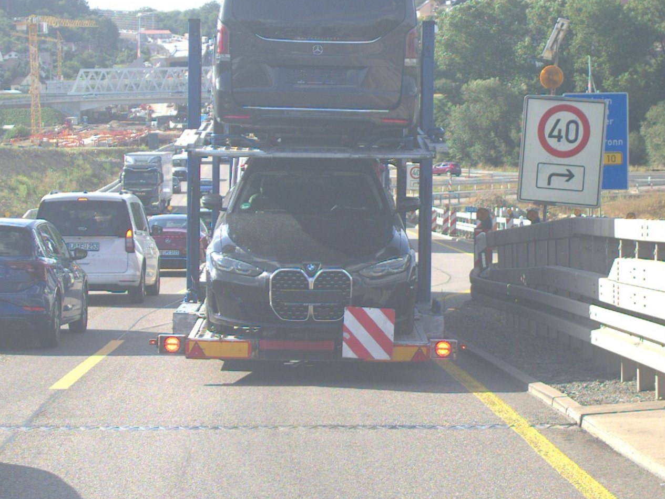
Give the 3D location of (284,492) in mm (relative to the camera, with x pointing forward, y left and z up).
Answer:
(9567, 257, -1280)

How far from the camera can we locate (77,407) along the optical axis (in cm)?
1356

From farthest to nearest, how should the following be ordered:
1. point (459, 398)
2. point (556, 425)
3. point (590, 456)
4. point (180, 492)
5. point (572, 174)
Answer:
1. point (572, 174)
2. point (459, 398)
3. point (556, 425)
4. point (590, 456)
5. point (180, 492)

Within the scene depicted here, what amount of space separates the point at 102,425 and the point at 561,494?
13.1 feet

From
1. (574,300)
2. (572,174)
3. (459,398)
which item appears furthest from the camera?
(572,174)

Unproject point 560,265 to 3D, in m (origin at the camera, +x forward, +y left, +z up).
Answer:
(19.56, -2.46, -0.17)

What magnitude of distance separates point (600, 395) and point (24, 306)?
7346mm

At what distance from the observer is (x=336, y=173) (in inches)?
659

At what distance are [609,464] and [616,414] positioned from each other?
185 centimetres

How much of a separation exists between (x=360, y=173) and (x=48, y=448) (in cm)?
628

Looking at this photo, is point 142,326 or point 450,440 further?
point 142,326

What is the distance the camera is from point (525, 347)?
18.7 metres

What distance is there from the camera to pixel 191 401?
556 inches

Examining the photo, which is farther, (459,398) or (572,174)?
(572,174)

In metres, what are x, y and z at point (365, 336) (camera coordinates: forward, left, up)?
(14.87, -0.27, -0.71)

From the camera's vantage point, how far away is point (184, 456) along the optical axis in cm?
1098

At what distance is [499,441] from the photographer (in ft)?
37.7

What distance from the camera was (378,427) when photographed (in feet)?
40.9

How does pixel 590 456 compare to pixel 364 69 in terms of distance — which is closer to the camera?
pixel 590 456

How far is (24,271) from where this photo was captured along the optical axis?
748 inches

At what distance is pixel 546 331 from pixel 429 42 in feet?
19.0

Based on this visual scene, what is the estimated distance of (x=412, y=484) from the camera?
32.4 feet

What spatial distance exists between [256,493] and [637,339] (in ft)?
16.3
